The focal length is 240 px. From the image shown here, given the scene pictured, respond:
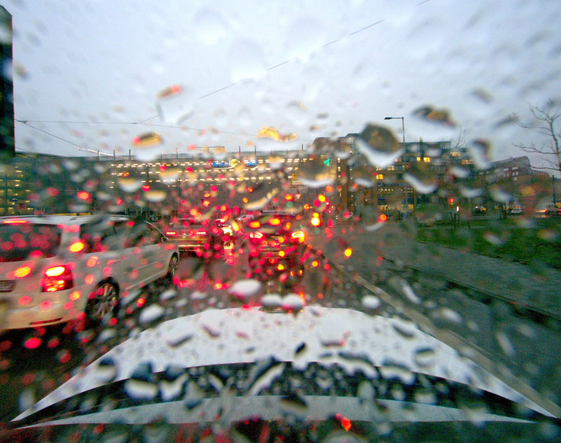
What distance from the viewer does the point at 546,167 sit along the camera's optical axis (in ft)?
27.7

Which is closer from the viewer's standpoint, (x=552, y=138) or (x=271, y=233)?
(x=271, y=233)

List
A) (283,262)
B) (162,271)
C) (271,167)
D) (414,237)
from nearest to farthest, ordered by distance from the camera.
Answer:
(162,271)
(283,262)
(414,237)
(271,167)

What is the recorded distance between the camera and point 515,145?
354 inches

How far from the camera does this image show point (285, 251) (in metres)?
7.30

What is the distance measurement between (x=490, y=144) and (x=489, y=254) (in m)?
9.35

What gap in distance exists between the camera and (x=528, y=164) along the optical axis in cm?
877

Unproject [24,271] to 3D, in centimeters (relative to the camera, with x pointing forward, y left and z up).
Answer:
(295, 318, -61)

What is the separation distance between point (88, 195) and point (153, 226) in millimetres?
42379

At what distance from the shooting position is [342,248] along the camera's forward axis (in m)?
10.8

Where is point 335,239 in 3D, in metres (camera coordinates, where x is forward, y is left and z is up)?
(14.16, -3.17, -1.04)

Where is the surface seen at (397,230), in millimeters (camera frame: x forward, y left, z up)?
(17263, -8260, -612)

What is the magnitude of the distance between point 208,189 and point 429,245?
832 inches

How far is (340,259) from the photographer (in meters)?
8.60

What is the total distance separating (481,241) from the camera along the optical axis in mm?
10467

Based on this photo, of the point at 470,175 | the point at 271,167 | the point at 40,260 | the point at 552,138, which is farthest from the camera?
the point at 271,167

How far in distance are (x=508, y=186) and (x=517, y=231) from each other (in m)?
24.6

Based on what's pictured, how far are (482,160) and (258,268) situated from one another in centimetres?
1470

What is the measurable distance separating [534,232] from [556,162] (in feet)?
22.3

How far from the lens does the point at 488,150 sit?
1368cm

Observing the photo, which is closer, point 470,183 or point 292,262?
point 292,262

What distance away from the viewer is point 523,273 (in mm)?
5535

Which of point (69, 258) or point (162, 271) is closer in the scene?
point (69, 258)
